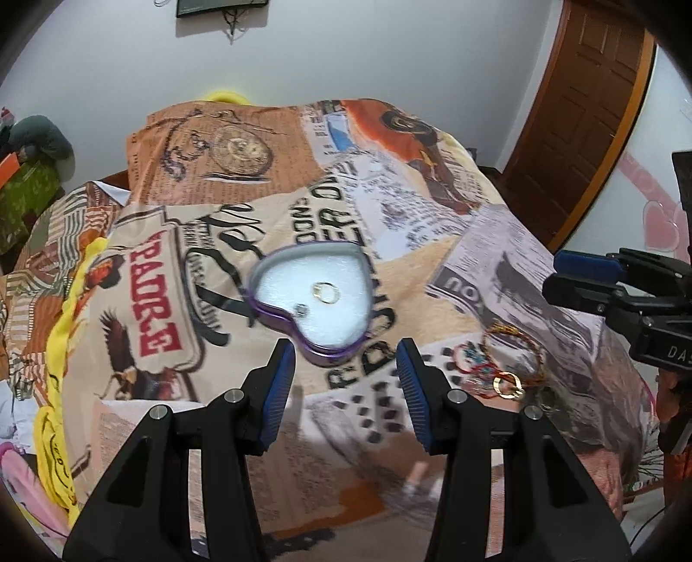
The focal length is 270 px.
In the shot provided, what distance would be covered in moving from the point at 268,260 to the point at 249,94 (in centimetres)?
122.7

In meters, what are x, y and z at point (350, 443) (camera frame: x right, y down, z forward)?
(0.003, 0.109, 0.152)

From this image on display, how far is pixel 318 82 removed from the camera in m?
1.056

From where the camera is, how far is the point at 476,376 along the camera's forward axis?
0.166 m

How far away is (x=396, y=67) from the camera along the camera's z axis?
1.078 m

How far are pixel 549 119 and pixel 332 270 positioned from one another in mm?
2125

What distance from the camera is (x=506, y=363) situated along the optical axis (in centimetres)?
17.4

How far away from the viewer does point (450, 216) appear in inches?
12.18

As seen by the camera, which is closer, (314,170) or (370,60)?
(314,170)

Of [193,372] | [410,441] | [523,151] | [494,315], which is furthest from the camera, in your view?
[523,151]

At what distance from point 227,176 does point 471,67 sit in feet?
5.506

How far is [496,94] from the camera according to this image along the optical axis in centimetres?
131.6

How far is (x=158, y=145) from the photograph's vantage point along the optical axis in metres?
0.333

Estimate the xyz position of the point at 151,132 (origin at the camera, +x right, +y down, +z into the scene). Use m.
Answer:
(-0.368, -0.275, 0.339)

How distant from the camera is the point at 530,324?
21.0 cm

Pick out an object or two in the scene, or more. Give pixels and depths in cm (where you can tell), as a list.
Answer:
- brown door (580, 108)
- yellow cloth (62, 345)
- gold ring (508, 385)
- purple heart-shaped box (312, 298): 20.6 cm
- printed blanket (389, 208): 31.1 cm

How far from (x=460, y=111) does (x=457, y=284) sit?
1757 millimetres

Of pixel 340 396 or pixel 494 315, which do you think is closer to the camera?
pixel 340 396
